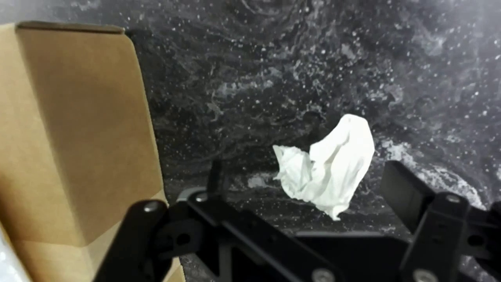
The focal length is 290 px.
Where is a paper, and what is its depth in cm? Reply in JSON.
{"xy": [321, 174], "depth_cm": 16.5}
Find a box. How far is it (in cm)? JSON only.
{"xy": [80, 167], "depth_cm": 16.3}
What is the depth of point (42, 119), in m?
0.144
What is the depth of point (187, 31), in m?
0.196
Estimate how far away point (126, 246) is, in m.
0.087
